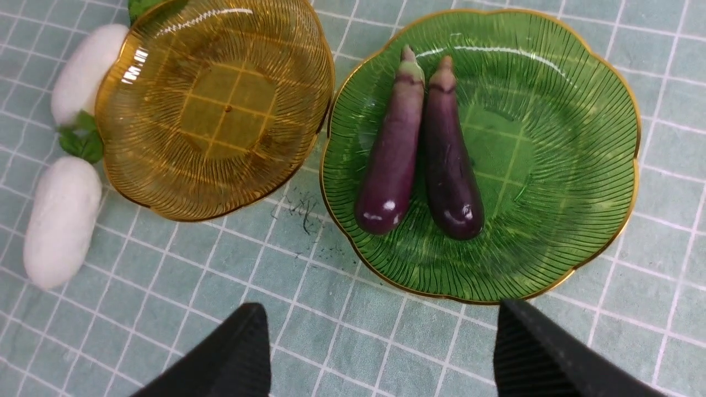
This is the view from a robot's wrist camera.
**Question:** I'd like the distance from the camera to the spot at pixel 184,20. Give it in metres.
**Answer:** Maybe 0.514 metres.

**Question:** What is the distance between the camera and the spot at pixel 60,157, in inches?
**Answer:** About 21.6 inches from the camera.

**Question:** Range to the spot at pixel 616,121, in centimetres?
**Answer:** It's about 39.1 centimetres away.

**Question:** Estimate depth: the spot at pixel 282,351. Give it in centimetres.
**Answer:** Its depth is about 43.6 centimetres.

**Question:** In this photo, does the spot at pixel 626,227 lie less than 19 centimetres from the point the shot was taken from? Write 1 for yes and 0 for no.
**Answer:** 0

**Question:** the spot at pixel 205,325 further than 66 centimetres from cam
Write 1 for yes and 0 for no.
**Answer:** 0

